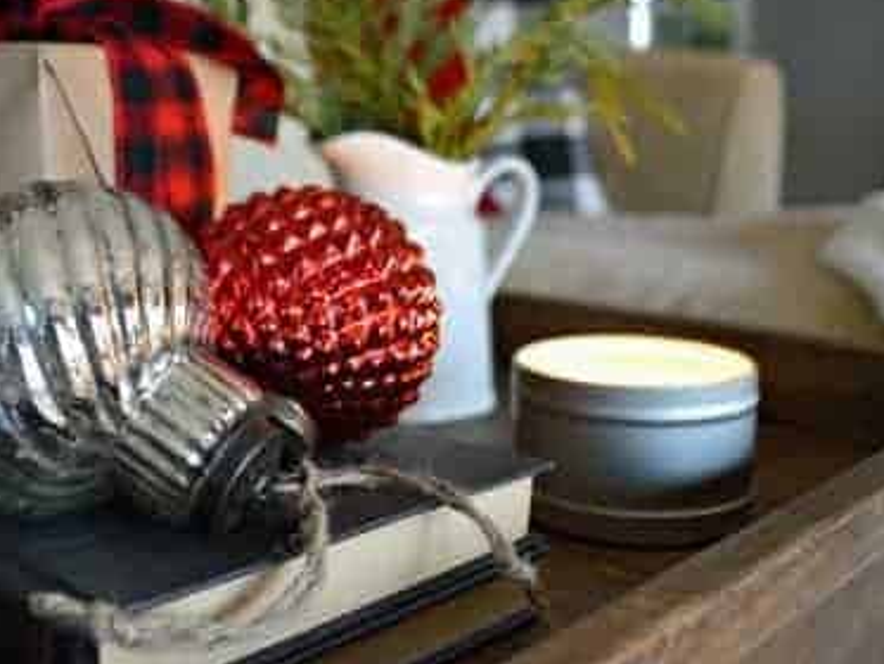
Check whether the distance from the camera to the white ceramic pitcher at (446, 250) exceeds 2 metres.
No

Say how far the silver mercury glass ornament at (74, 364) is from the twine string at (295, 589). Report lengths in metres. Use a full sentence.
The 3D distance between the silver mercury glass ornament at (74, 364) and the twine string at (295, 589) comes to 0.086 metres.

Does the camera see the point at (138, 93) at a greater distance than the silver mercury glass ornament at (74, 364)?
Yes

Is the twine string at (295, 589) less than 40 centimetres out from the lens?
No

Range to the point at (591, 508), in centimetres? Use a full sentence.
Seen from the camera, the point at (591, 508) lies at a depth of 62.7 centimetres.

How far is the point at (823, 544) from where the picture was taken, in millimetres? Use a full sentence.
The distance between the lens and the point at (823, 544) is 546 millimetres.

